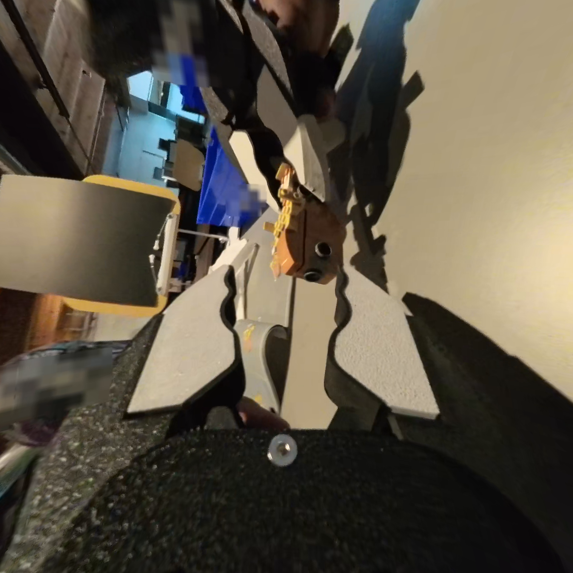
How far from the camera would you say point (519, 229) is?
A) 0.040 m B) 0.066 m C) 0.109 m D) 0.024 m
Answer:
C
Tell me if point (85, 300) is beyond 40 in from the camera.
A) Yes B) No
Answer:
B
